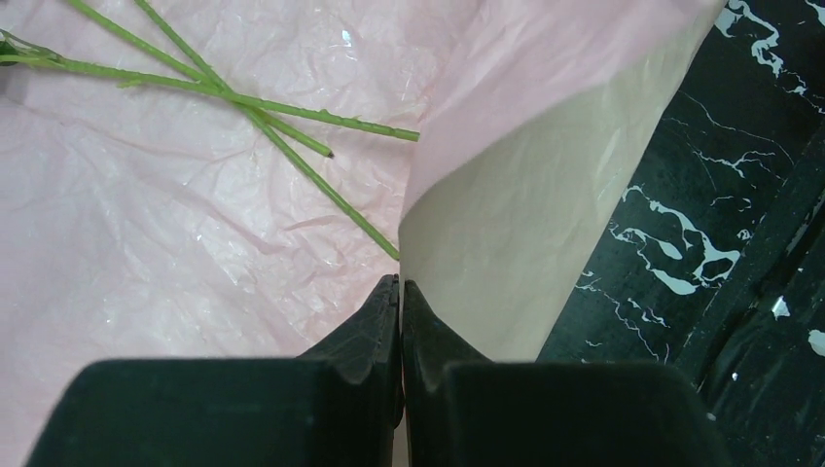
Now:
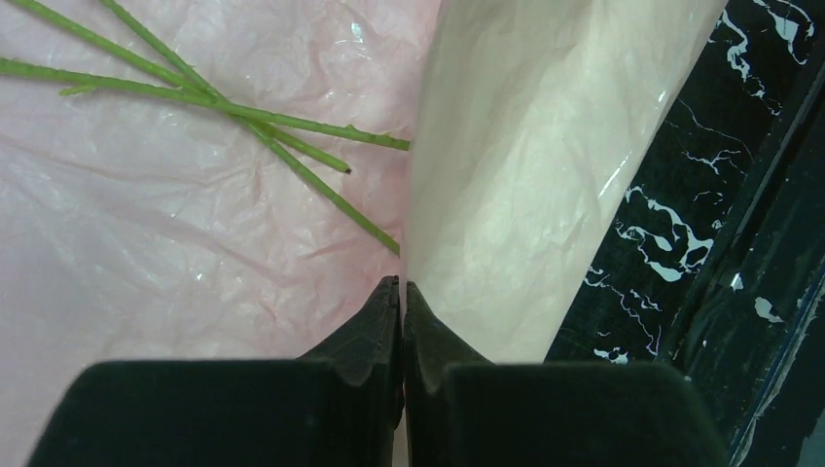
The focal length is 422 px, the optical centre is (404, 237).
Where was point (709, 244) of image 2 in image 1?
[734, 257]
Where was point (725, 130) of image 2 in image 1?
[751, 130]
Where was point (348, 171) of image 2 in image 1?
[331, 156]
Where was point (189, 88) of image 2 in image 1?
[205, 81]
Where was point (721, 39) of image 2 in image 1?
[742, 33]
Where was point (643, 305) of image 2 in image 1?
[645, 318]
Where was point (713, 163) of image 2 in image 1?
[736, 165]
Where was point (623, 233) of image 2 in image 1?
[618, 234]
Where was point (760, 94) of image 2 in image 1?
[800, 91]
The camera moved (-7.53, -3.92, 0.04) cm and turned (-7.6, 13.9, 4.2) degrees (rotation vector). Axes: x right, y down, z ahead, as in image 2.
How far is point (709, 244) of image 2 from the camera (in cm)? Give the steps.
In image 1: (734, 257)
Lens distortion: small
Without the rotation = (734, 257) rotated by (7.6, -13.9, -4.2) degrees = (593, 184)
Shift in x = 593 - 709 = -116 px
Pixels from centre = 593 - 404 = 189 px
Depth = (focal length * move right - pixels from centre * move ahead) / shift = (422 * (-7.53) - 189 * 0.04) / (-116) = (-3177.66 - 7.56) / (-116) = -3185.22 / (-116) = 27.5 cm
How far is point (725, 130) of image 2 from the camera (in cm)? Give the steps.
In image 1: (751, 130)
Lens distortion: small
Without the rotation = (751, 130) rotated by (7.6, -13.9, -4.2) degrees = (607, 69)
Shift in x = 607 - 725 = -118 px
Pixels from centre = 607 - 404 = 203 px
Depth = (focal length * move right - pixels from centre * move ahead) / shift = (422 * (-7.53) - 203 * 0.04) / (-118) = (-3177.66 - 8.12) / (-118) = -3185.78 / (-118) = 27.0 cm
